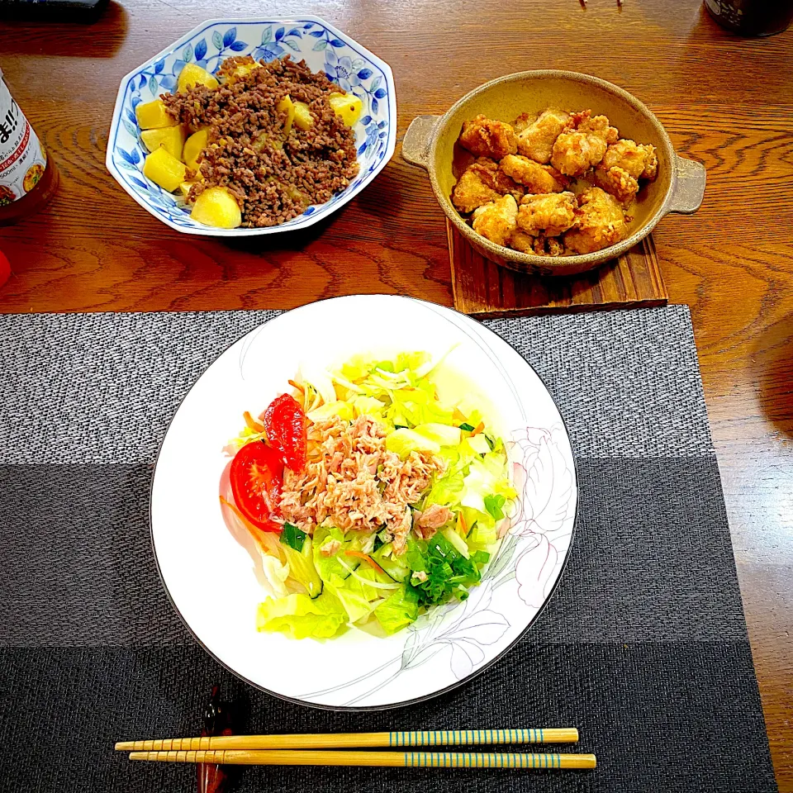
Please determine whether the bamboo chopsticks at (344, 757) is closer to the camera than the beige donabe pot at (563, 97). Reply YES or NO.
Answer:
YES
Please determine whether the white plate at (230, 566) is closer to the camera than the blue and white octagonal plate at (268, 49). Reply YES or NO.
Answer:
YES
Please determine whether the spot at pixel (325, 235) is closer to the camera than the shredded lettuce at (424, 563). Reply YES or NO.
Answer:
NO
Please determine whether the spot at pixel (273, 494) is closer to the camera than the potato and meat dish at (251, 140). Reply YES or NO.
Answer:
YES
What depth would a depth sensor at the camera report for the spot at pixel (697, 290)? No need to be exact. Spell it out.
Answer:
sixty-five centimetres
